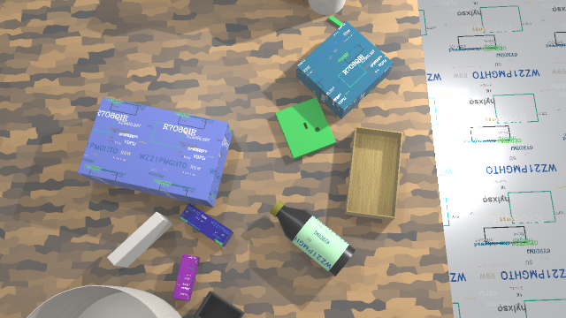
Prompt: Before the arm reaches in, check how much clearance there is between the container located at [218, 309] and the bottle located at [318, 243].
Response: 6 inches

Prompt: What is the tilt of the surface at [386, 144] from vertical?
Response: 90°

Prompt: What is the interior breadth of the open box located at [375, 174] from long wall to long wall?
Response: 3 inches

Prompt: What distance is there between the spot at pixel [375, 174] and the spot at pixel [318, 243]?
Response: 7 inches

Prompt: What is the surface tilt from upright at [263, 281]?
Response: 90°

